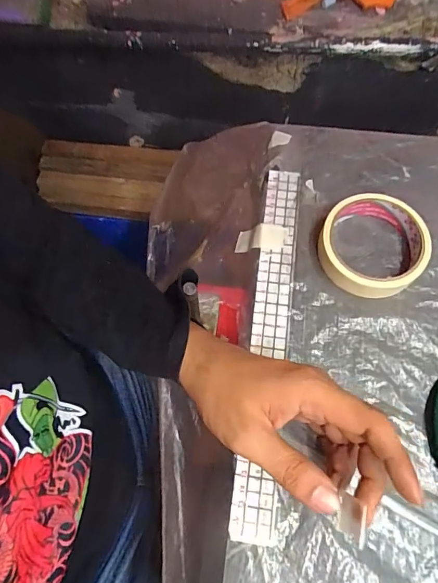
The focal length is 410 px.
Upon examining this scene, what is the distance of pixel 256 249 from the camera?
1.232ft

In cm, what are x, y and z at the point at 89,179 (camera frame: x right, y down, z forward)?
(-29.4, -25.7, 92.4)

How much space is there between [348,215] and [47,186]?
29.79 inches

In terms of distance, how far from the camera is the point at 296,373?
253 millimetres

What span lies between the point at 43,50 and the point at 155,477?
2.565 ft

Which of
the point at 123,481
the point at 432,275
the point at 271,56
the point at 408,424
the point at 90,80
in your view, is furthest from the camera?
the point at 90,80

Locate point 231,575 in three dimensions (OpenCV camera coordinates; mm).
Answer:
(8, 195, 278)

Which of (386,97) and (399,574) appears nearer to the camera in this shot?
(399,574)

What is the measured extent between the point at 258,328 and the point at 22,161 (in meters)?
0.825

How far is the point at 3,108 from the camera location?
87.9 centimetres

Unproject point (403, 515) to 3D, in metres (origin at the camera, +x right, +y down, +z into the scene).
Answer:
(0.132, 0.160, 0.290)

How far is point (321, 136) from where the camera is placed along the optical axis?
41.7 centimetres

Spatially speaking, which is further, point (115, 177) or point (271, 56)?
point (115, 177)

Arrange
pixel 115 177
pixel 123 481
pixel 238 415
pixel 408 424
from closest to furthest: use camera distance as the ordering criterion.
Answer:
pixel 238 415, pixel 408 424, pixel 123 481, pixel 115 177

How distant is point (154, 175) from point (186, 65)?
0.814 feet

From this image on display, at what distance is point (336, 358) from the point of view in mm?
335

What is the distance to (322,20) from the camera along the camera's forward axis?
2.212ft

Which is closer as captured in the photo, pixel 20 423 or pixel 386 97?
pixel 20 423

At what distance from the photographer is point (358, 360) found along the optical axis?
33.4 centimetres

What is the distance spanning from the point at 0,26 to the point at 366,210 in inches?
30.86

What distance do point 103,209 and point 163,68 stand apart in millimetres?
315

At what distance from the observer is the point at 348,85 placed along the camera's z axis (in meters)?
0.727

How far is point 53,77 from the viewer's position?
2.674ft
